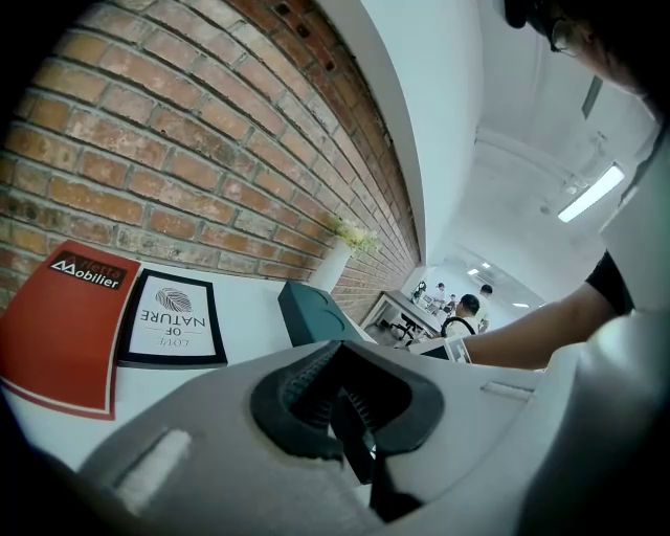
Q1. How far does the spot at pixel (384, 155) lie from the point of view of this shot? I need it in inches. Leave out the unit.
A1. 22.9

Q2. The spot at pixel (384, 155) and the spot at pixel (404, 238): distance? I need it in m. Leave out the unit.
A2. 0.906

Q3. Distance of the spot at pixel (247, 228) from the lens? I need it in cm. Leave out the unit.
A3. 37.4

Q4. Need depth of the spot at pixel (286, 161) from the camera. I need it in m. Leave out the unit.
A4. 0.350

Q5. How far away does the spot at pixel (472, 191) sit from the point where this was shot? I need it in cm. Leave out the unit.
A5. 235.7

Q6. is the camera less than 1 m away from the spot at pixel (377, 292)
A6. no

